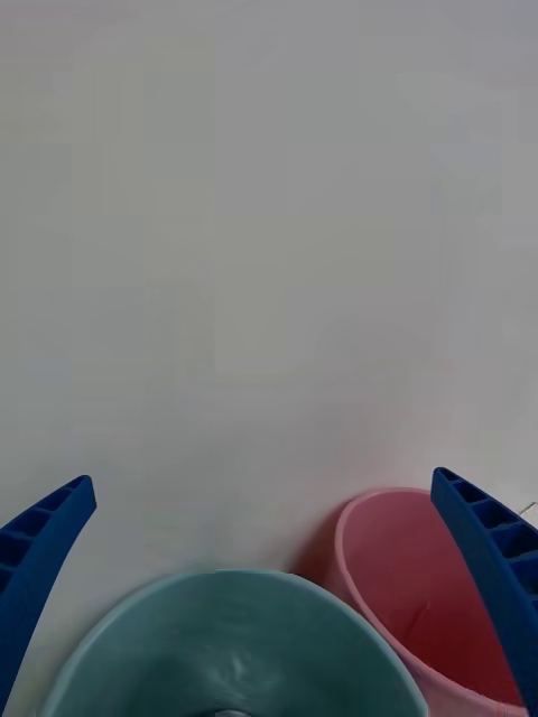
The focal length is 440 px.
Query: Determine the distance from the surface at [74, 674] to the light blue bin @ [237, 644]. Answer in centimetres. Leave out the unit. Not visible? Then just say "n/a".
Result: 9.3
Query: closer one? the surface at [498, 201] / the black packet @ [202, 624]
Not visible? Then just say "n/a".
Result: n/a
